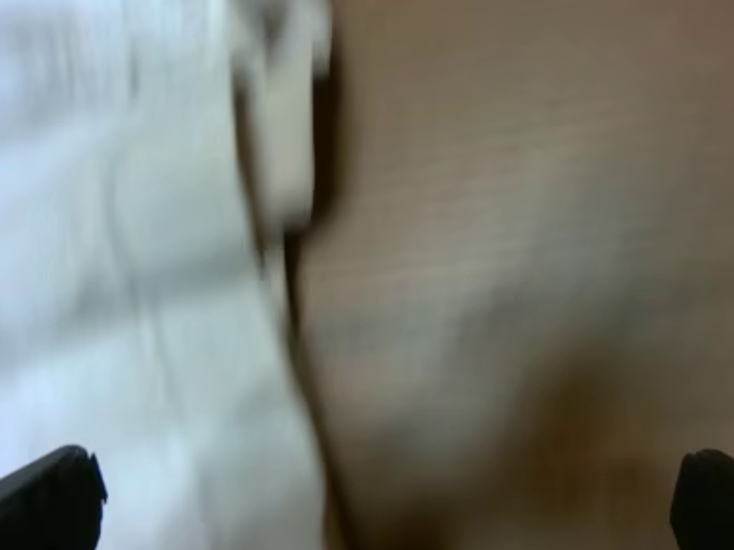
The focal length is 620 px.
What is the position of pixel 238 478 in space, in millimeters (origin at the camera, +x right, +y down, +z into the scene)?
(-32, 52, 158)

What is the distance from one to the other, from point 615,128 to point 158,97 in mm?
124

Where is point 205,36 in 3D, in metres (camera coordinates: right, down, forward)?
(-0.046, -0.068, 0.174)

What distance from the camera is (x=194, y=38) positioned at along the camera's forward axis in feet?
0.574

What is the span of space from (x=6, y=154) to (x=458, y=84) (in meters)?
0.133

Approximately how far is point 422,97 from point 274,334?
0.072 metres

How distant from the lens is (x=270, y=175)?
16.5 centimetres

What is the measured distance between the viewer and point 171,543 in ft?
0.527

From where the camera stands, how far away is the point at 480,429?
146 mm

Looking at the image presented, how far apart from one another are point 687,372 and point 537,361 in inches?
1.30

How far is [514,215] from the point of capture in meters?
0.149

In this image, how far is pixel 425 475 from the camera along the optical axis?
148mm

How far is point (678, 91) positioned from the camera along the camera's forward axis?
0.471ft

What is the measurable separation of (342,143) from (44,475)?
0.347 ft

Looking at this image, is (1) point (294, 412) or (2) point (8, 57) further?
(2) point (8, 57)

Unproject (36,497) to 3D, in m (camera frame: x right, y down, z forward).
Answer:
(-0.042, 0.029, 0.081)

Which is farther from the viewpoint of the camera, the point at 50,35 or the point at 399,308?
the point at 50,35

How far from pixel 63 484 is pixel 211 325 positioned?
0.260 ft

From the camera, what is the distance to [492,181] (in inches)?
5.96

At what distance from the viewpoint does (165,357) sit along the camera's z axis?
166 millimetres
